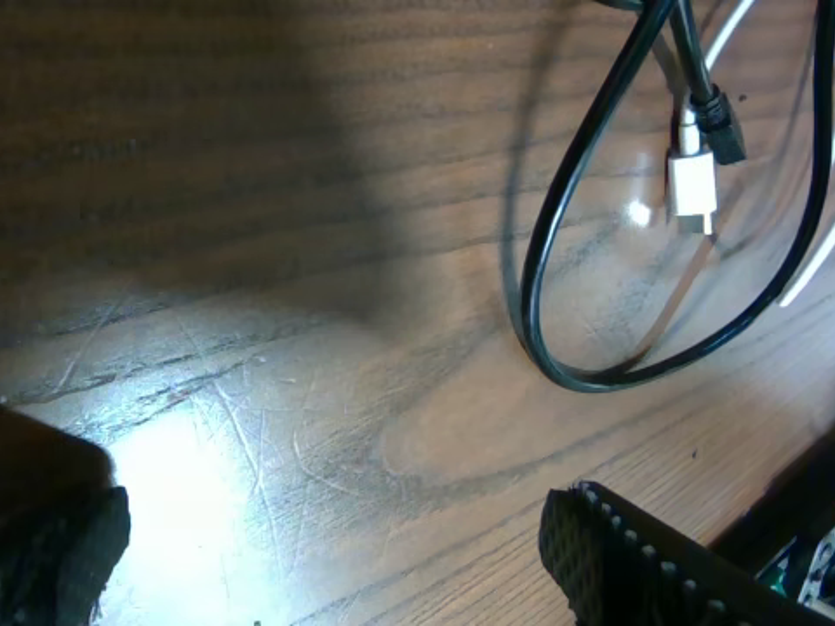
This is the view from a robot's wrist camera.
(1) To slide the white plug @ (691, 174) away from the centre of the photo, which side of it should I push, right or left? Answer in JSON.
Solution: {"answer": "left"}
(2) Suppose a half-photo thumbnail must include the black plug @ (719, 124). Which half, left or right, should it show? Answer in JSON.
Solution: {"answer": "right"}
